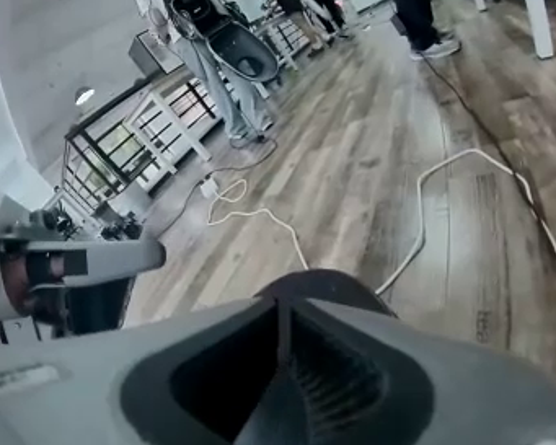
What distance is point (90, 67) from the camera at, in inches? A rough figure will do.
Approximately 152in
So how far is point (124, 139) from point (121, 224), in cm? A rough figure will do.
Approximately 132cm
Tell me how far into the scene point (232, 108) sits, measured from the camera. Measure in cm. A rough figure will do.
Approximately 167cm
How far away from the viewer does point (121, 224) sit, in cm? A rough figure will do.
Approximately 155cm
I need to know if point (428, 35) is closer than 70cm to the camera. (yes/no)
No
